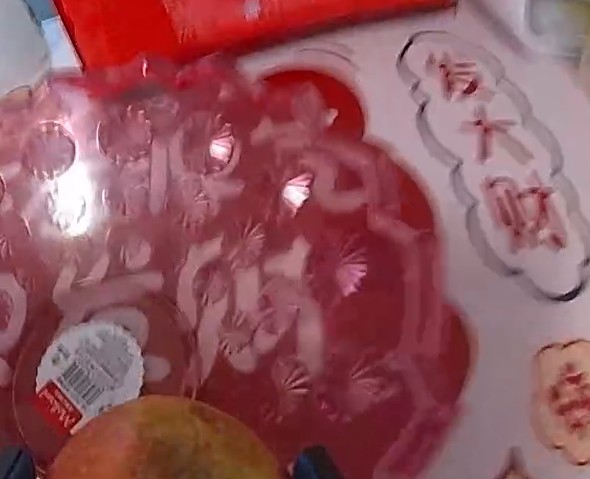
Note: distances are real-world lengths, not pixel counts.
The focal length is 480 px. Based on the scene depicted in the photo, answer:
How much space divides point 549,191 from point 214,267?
0.195 metres

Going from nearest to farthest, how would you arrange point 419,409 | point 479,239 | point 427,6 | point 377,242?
point 377,242 → point 419,409 → point 479,239 → point 427,6

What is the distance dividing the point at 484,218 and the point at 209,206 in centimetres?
14.1

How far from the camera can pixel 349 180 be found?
17.2 cm

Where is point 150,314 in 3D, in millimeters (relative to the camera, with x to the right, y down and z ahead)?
(-66, 34, 211)

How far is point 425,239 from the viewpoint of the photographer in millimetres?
147

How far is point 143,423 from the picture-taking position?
0.312 feet

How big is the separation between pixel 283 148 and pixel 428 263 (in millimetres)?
80

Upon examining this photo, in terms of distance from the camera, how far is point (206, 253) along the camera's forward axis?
0.225 m

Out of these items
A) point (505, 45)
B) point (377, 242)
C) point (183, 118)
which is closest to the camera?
point (377, 242)

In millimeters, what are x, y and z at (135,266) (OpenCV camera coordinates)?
(-78, 13, 228)

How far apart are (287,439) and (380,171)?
107 mm

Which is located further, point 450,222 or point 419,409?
point 450,222

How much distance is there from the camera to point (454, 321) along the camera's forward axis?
0.681 feet

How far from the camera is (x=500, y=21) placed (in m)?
0.330

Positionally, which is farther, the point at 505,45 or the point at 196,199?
the point at 505,45

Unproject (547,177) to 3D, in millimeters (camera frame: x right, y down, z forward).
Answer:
(152, -42, 257)

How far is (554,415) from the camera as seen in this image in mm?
181

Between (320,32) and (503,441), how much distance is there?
0.296 meters

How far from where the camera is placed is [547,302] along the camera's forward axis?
0.695 feet

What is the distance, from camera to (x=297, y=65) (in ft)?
1.050

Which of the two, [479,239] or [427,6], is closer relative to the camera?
[479,239]

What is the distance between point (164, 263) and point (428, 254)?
0.134 m
